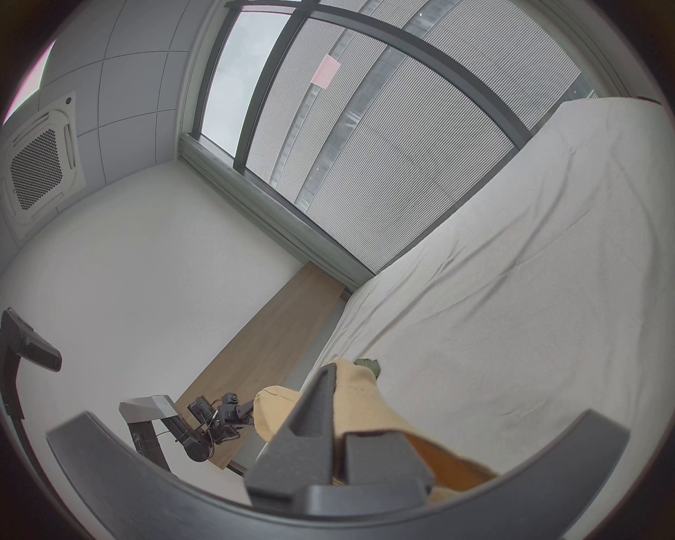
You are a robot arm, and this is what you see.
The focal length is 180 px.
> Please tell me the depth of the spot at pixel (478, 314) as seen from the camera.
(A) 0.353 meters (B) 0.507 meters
(A)
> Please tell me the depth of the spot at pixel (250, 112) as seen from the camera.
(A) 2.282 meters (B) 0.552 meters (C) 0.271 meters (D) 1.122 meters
(D)
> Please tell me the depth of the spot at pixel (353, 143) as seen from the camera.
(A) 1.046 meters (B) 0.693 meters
(A)
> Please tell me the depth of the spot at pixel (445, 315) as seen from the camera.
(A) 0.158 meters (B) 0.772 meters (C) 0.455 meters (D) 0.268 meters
(C)
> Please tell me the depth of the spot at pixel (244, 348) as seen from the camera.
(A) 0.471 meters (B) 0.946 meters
(B)
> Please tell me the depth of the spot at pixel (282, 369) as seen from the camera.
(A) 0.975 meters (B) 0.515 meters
(A)
